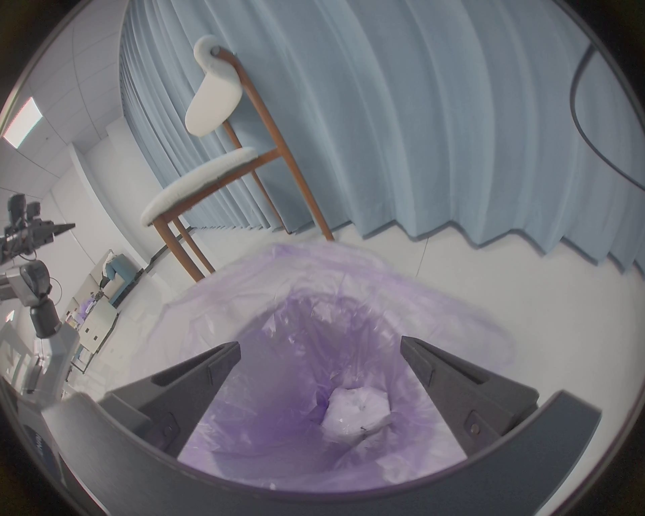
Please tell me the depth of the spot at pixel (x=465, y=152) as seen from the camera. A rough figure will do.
about 11 inches
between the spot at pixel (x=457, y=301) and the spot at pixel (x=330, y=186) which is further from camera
the spot at pixel (x=330, y=186)
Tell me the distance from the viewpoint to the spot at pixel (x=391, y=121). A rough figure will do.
about 12 inches
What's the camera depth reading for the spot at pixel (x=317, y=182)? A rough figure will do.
about 24 inches
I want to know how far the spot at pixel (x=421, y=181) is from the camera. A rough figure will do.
about 15 inches
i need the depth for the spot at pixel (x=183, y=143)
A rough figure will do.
about 36 inches
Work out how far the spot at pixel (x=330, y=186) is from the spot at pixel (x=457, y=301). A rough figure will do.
about 21 inches
